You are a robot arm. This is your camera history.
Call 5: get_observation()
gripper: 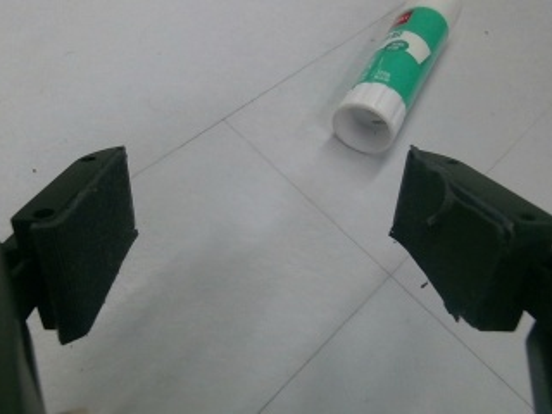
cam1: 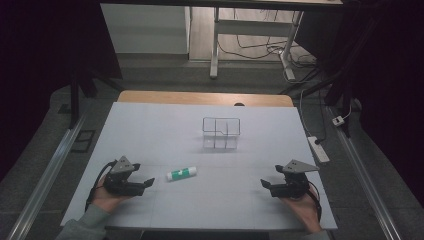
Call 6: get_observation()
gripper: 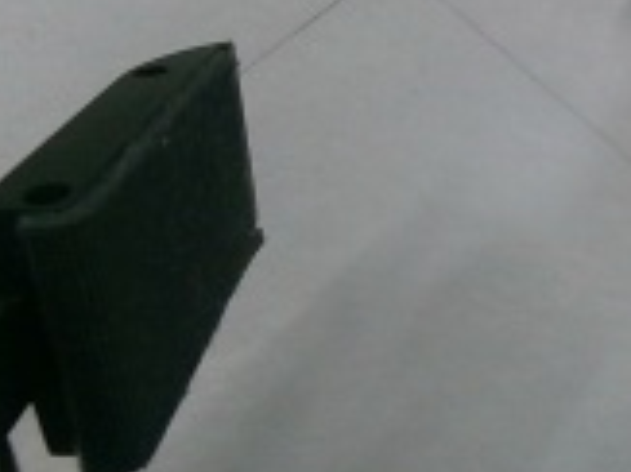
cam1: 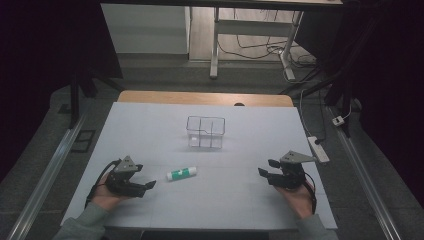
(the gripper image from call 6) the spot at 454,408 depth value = 13 centimeters.
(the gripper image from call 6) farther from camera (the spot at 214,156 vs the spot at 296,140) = The spot at 296,140.
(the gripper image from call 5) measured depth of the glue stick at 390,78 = 15 centimeters.
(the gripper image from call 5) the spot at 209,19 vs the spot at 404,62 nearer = The spot at 404,62.
